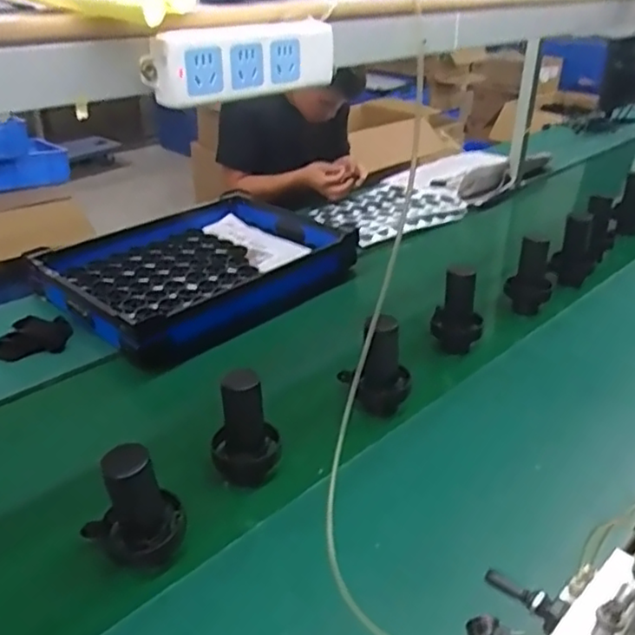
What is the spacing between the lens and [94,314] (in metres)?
1.220

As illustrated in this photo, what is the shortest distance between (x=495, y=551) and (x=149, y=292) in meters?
0.894

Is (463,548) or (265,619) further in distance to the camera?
(463,548)

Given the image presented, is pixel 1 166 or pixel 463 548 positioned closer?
pixel 463 548

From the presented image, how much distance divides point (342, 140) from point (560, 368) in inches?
47.83

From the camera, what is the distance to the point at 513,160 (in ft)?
6.736

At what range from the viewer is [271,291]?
4.258ft

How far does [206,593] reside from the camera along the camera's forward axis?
0.710 meters

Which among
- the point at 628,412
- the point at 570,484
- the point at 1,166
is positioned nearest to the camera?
the point at 570,484

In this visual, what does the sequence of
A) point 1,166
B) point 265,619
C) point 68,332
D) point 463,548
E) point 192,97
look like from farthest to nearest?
1. point 1,166
2. point 68,332
3. point 463,548
4. point 265,619
5. point 192,97

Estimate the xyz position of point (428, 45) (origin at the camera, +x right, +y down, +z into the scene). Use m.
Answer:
(0.126, -0.308, 0.694)

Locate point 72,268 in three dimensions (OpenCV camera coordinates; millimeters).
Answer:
(-537, -107, 1342)

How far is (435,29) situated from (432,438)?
0.568 m

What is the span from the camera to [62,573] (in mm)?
830

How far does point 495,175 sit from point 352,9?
1.484m

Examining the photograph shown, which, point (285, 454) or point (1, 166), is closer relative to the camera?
point (285, 454)

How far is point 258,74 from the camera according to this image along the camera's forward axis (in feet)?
1.701

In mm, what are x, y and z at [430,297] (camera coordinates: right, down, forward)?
(236, -41, 1277)

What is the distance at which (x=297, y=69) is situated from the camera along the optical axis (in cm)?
54.4

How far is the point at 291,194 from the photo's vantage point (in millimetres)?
1921

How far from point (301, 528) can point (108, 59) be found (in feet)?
1.876

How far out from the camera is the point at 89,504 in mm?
882

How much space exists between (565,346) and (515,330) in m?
0.125
